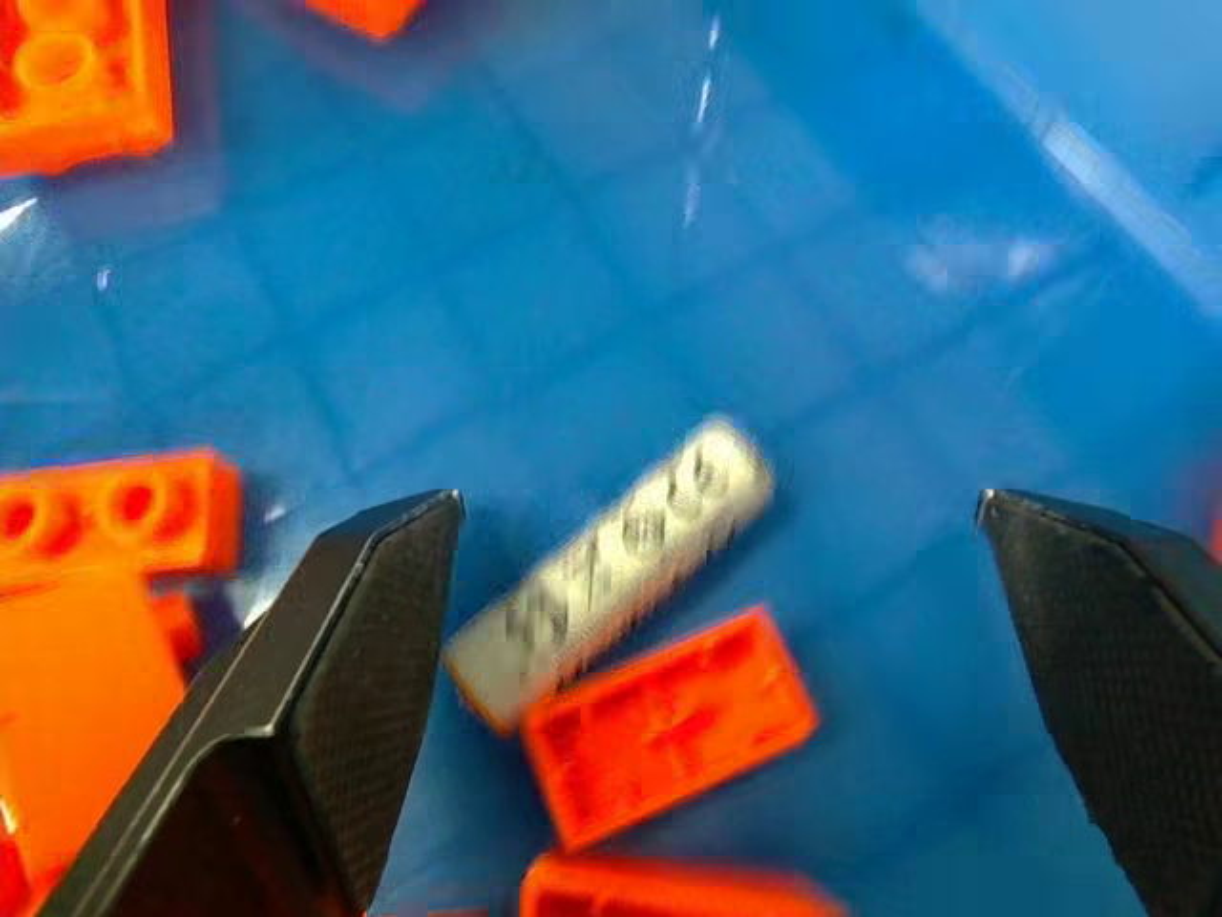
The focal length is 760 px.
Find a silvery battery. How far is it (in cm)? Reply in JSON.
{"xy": [579, 600], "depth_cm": 10.0}
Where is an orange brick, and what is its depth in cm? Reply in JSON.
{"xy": [646, 734], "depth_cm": 9.7}
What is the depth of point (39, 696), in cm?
8.5
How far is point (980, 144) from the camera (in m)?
0.141
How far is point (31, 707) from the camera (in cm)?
8.4
